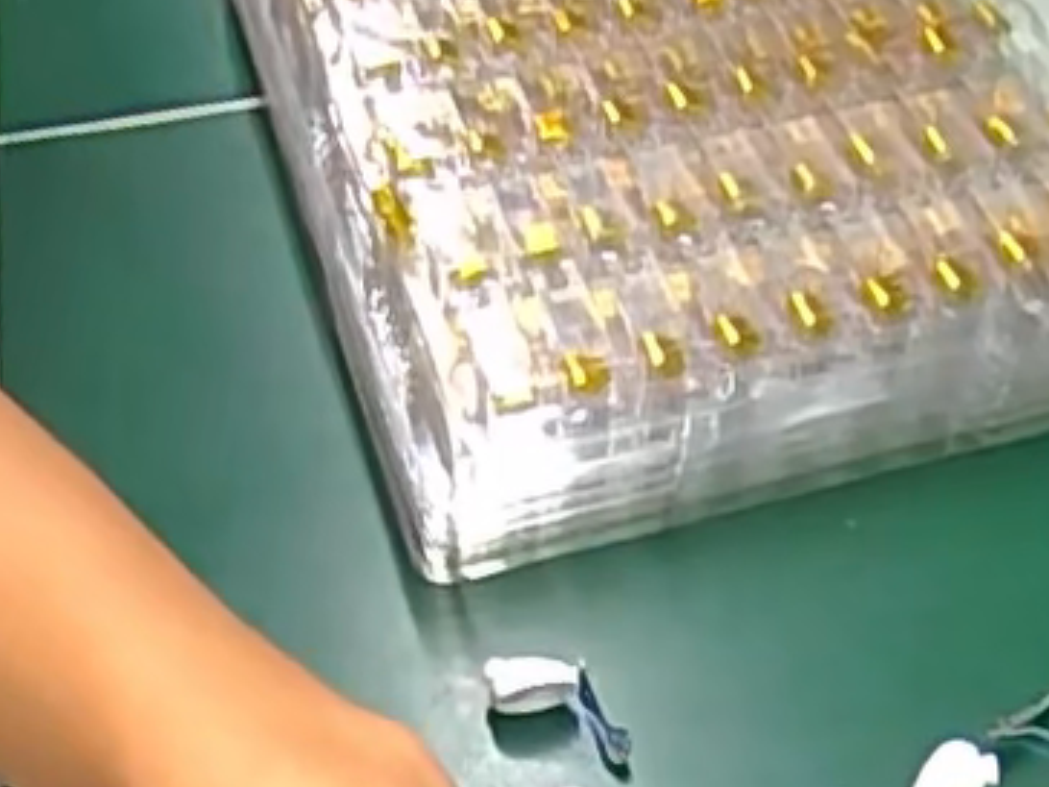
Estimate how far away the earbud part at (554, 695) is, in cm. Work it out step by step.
Opposite edges: (482, 674), (631, 744)
Physical span ≈ 3.5 cm
Apparent span = √((631 - 482)² + (744 - 674)²) = 165 px
Focal length ≈ 1630 px
Distance from the camera = focal length × physical span / apparent span = 1630 × 3.5 / 165 = 34.6 cm
